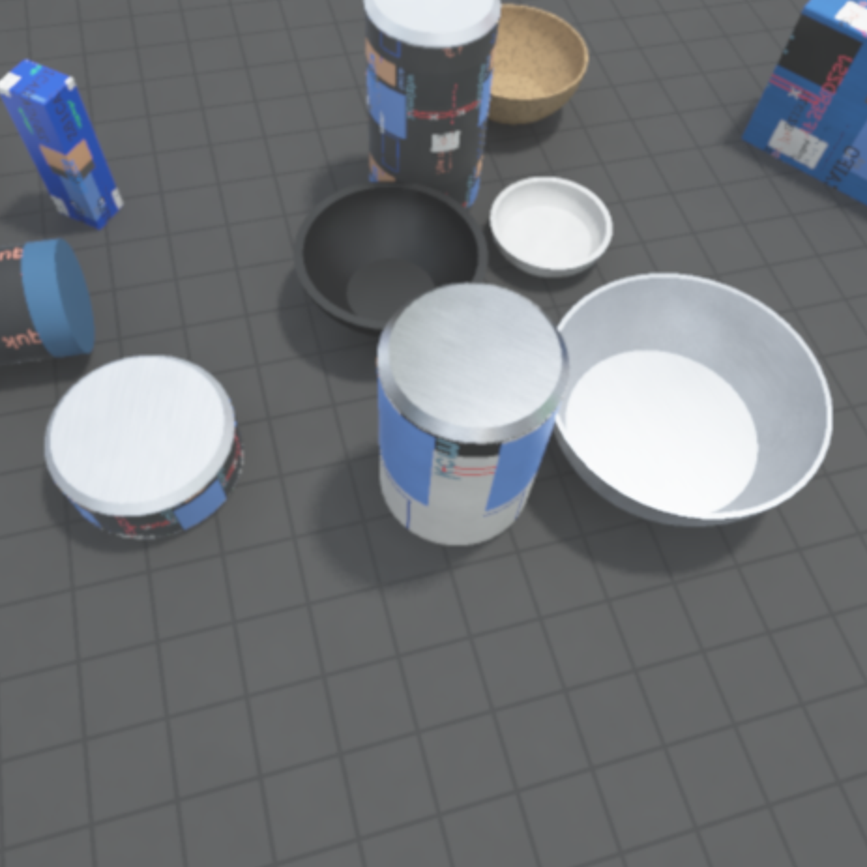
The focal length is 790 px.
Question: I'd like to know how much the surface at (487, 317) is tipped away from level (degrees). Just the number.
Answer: 0

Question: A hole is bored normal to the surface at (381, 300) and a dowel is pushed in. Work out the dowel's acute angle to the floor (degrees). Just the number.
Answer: 90

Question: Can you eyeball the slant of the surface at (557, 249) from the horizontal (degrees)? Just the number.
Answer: 0

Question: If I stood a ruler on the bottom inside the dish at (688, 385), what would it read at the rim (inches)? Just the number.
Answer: 1.6

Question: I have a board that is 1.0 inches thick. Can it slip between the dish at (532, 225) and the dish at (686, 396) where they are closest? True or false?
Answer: true

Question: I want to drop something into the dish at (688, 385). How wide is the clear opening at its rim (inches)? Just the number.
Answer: 5.2

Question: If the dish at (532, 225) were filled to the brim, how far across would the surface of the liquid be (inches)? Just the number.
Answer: 2.5

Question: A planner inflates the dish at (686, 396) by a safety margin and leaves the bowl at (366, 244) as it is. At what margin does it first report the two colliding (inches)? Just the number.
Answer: 1.9

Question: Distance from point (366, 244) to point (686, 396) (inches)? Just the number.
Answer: 7.7

